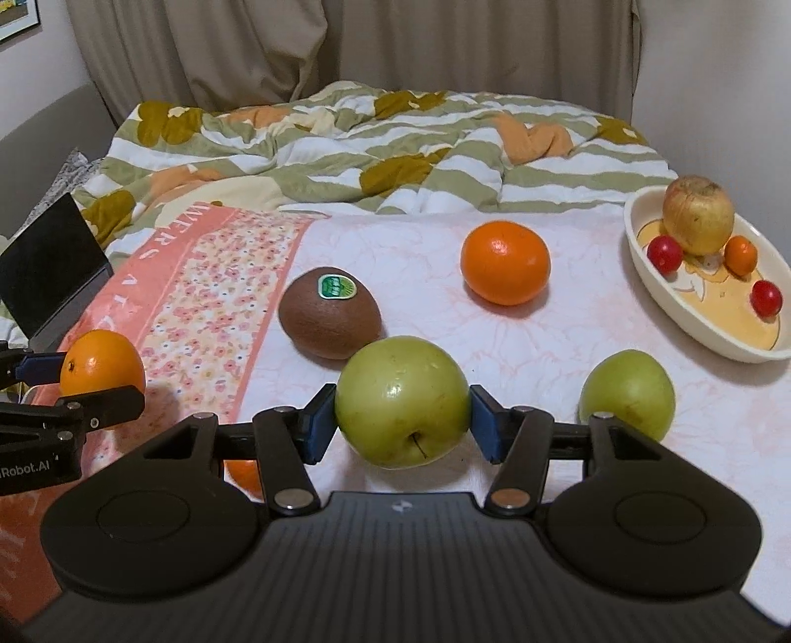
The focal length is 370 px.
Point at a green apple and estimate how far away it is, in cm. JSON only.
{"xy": [402, 396], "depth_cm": 11.4}
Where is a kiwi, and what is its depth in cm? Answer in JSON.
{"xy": [328, 313], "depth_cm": 19.6}
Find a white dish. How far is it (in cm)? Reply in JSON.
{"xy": [643, 206], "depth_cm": 26.6}
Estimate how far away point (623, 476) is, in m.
0.056
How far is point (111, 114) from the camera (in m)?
1.050
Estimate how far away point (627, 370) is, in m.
0.145
